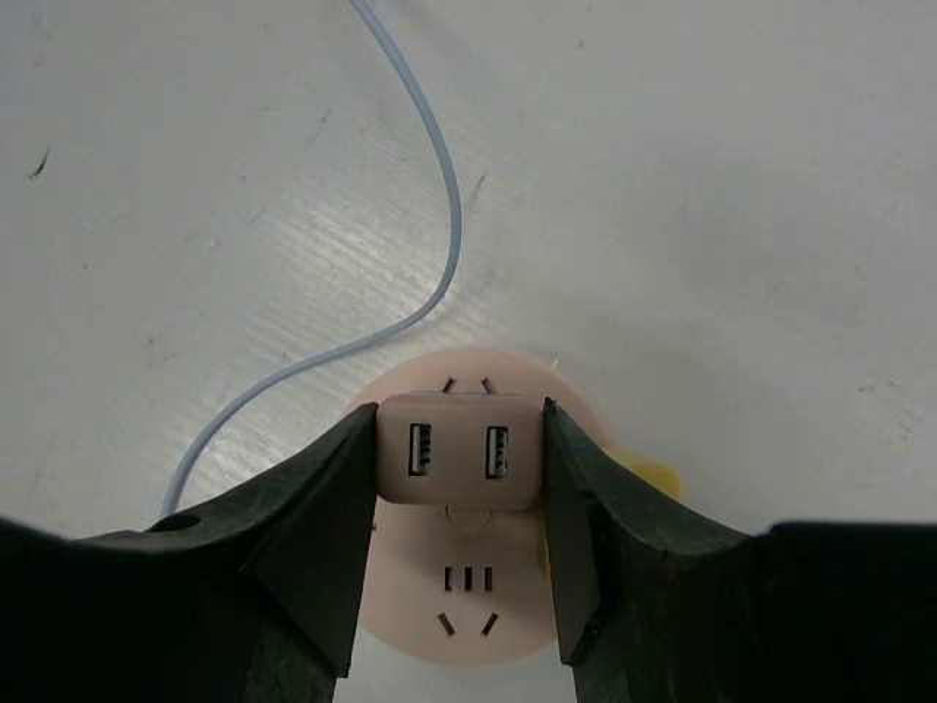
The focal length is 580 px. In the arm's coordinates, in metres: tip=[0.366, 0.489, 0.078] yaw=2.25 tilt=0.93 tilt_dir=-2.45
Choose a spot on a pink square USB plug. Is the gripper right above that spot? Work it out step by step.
Pink square USB plug: pixel (457, 450)
Spot straight below the gripper: (459, 419)
Offset right in the image ≈ 0.001 m
Offset up in the image ≈ -0.007 m
Image right, in the arm's axes = (cos(yaw), sin(yaw)) = (cos(2.25), sin(2.25)) = (-0.628, 0.778)
Image up, in the arm's axes = (-sin(yaw), cos(yaw)) = (-0.778, -0.628)
Move = offset right × image right + offset up × image up = 0.001 × (-0.628, 0.778) + (-0.007) × (-0.778, -0.628) = (0.005, 0.005) m
Target = tip + move = (0.366, 0.489) + (0.005, 0.005) = (0.371, 0.494) m
Distance to move = √(0.005² + 0.005²) = 0.007 m
Lined up (within 0.02 m)? 0.007 < 0.02, so yes
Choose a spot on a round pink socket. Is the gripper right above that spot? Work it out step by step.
Round pink socket: pixel (464, 629)
Spot straight below the gripper: (459, 419)
Offset right in the image ≈ 0.000 m
Offset up in the image ≈ -0.068 m
Image right, in the arm's axes = (cos(yaw), sin(yaw)) = (cos(2.25), sin(2.25)) = (-0.628, 0.778)
Image up, in the arm's axes = (-sin(yaw), cos(yaw)) = (-0.778, -0.628)
Move = offset right × image right + offset up × image up = 0.000 × (-0.628, 0.778) + (-0.068) × (-0.778, -0.628) = (0.053, 0.043) m
Target = tip + move = (0.366, 0.489) + (0.053, 0.043) = (0.419, 0.532) m
Distance to move = √(0.053² + 0.043²) = 0.068 m
Lined up (within 0.02 m)? 0.068 ≥ 0.02, so no
